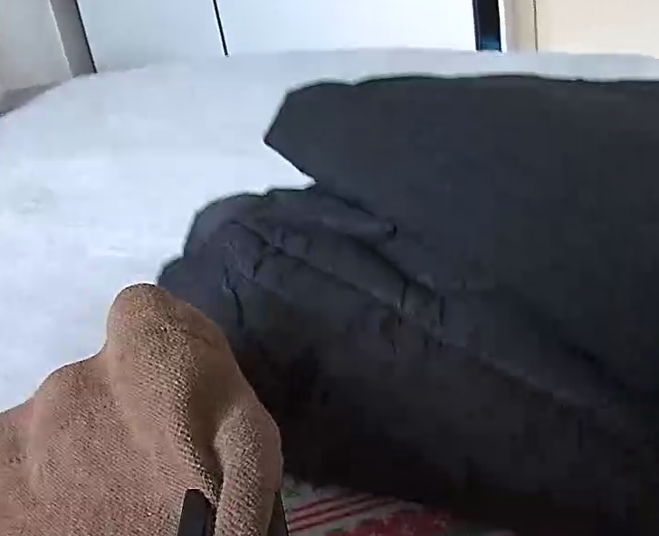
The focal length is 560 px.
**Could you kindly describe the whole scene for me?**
A large, bulky piece of dark fabric with creases fills much of the right side, resting on a pale surface. Brown textured cloth is bunched up at the lower left, and a bit of red and white patterned material shows at the bottom. Behind them are light-coloured panels with a dark vertical line between them.

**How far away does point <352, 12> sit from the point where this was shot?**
66.2 inches

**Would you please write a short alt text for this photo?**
Bulky dark fabric and a piece of brown textured cloth lie on a pale surface in a bright room.

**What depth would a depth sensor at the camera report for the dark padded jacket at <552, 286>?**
8.2 inches

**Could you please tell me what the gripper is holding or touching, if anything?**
The gripper's dark tips, at the bottom edge, appear to be against the brown textured fabric.

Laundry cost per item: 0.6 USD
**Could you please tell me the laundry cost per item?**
The laundry cost per item is 0.6 USD.

